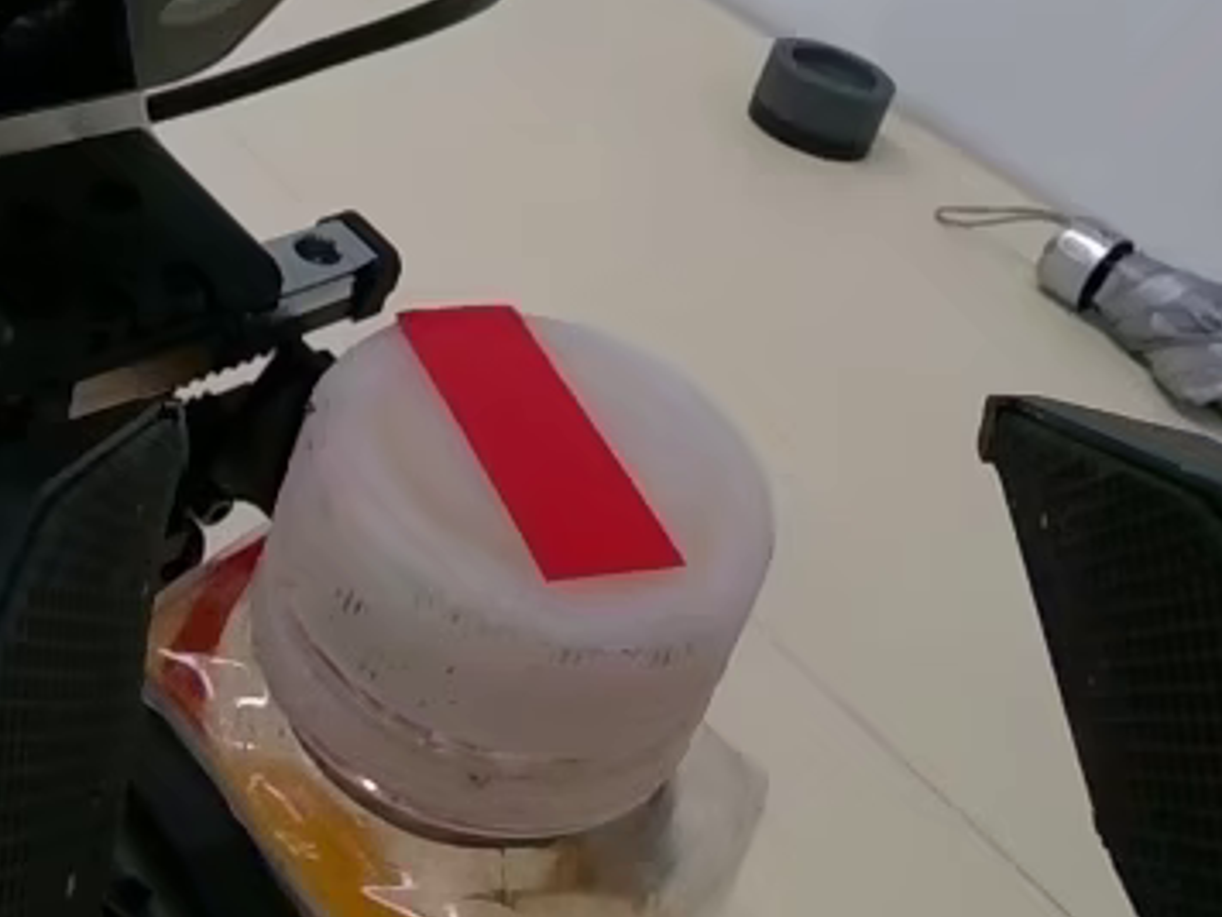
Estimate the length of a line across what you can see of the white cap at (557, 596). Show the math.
Actual size: about 3.8 cm
Edge pixels: (279, 498), (729, 657)
Size in pixels = sqrt((729 - 279)^2 + (657 - 498)^2) = 477 px
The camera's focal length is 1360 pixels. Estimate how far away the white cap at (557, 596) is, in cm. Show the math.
Depth = focal length * actual size / size in pixels = 1360 * 3.8 / 477 = 10.8 cm
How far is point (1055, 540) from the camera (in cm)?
9.5
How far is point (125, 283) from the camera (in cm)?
15.5
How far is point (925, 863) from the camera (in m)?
0.318
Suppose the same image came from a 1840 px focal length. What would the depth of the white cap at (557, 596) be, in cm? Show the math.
Depth = focal length * actual size / size in pixels = 1840 * 3.8 / 477 = 14.7 cm
